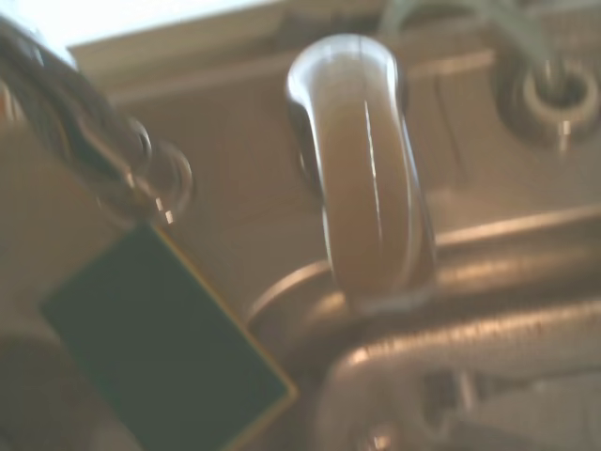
Do you see a yellow-green sponge anywhere? Yes or no?
Yes
Can you tell how far the spot at pixel (326, 101) is from the camera? [inches] No need to be exact.
9 inches
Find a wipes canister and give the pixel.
I don't see a wipes canister.
